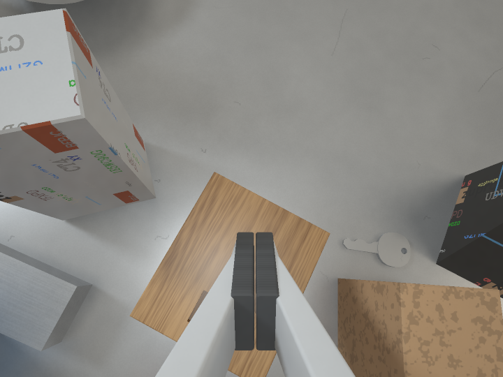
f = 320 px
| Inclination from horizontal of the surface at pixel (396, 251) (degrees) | 0° |
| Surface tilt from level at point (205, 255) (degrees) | 0° |
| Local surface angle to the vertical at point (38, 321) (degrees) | 90° |
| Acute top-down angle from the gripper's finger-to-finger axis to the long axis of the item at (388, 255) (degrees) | 8° |
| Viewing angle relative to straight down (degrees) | 15° |
